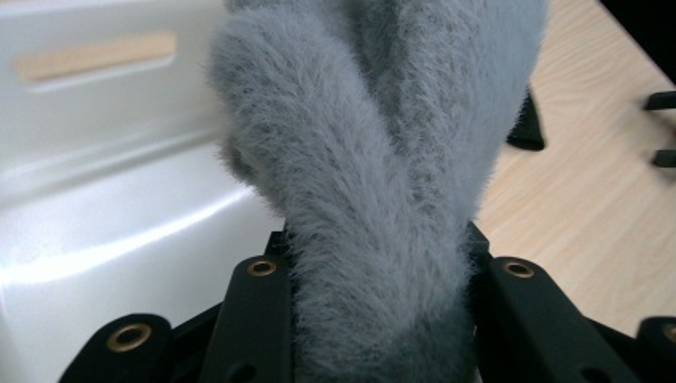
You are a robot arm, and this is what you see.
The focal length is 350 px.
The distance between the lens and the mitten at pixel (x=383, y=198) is 73 mm.
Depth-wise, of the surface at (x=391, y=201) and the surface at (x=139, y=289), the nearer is the surface at (x=391, y=201).
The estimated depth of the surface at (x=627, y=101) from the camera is 455 mm.
